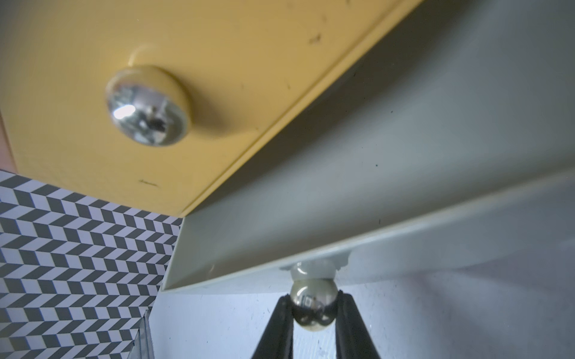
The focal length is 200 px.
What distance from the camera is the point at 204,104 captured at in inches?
2.26

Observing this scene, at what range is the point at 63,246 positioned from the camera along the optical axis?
43.5 cm

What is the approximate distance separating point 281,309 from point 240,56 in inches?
3.23

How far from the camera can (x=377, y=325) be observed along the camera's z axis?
11.7 centimetres

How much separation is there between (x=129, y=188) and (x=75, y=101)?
0.173 feet

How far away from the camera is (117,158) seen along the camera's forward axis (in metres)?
0.083

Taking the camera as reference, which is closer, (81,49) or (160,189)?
(81,49)

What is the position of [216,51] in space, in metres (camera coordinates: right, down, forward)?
(-0.020, -0.030, 0.047)

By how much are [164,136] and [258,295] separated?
0.181 metres

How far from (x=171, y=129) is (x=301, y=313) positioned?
7.4 cm

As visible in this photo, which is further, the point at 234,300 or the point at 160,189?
the point at 234,300

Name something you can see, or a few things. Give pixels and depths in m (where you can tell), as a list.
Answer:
- grey bottom drawer (341, 202)
- yellow drawer (217, 77): 0.052 m

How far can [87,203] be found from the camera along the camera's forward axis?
1.478 feet

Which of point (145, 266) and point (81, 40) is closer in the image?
point (81, 40)

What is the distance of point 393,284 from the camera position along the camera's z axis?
0.118 meters

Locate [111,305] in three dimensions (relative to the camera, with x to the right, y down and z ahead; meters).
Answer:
(-0.466, 0.275, 0.498)

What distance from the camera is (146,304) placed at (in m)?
0.545

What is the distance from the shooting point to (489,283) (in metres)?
0.092
